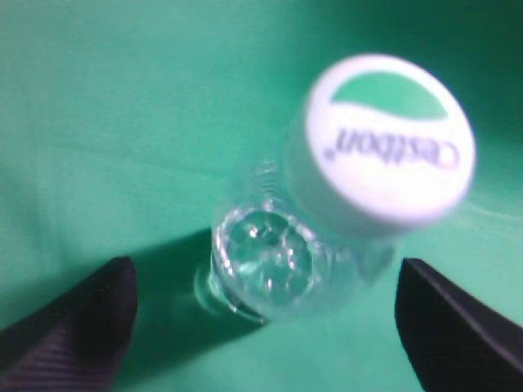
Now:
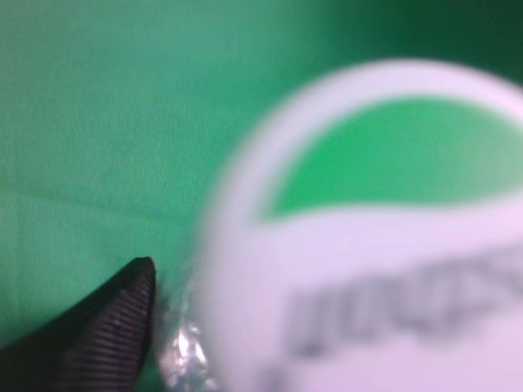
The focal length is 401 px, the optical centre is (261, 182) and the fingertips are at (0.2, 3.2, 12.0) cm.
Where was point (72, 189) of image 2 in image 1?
[97, 142]
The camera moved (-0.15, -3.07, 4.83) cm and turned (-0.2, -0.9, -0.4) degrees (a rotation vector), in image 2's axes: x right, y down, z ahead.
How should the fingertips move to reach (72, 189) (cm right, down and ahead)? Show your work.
Match in image 1: (97, 142)
Lens distortion: small
Without the rotation = (97, 142) rotated by (0.2, 0.9, 0.4) degrees = (105, 140)
Parallax in y = 140 - 189 = -49 px
Pixels from centre = 140 - 182 = -42 px
Depth = (focal length * move down - pixels from centre * move ahead) / parallax = (401 * (-3.07) - (-42) * 4.83) / (-49) = (-1231.07 - (-202.86)) / (-49) = -1028.21 / (-49) = 21.0 cm
Right of the camera = (x - centre x) * depth / focal length = (72 - 261) * 21.0 / 401 = -9.9 cm
Down from the camera = (y - centre y) * depth / focal length = (189 - 182) * 21.0 / 401 = 0.4 cm
From the fingertips = (right, down, depth) - fingertips = (-9.9, 0.4, 21.0) - (0.2, 3.2, 12.0) = (-10.1, -2.8, 9.0) cm
Would the fingertips close on that exact spot? no
